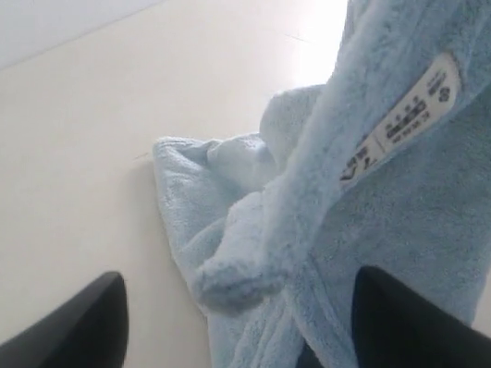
**Is the towel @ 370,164 less than 0.2 m from where the fingers end? (yes/no)**
yes

**Report fingertip-to-small white label @ 430,99 range. Tell me briefly.**
Looks like 0.103 m.

